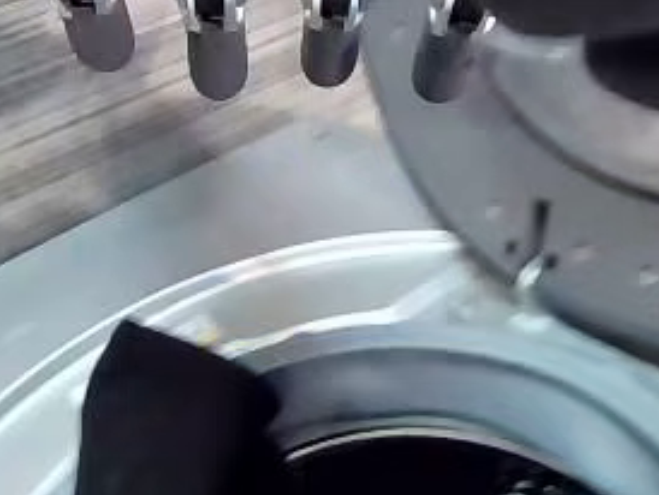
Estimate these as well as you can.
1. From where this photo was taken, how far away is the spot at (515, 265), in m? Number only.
0.409
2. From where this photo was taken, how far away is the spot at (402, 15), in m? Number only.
0.491
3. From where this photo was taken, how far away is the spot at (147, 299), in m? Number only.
0.464
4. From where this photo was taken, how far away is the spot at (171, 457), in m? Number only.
0.360
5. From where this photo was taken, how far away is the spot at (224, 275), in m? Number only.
0.461
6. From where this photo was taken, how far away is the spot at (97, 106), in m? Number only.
0.637
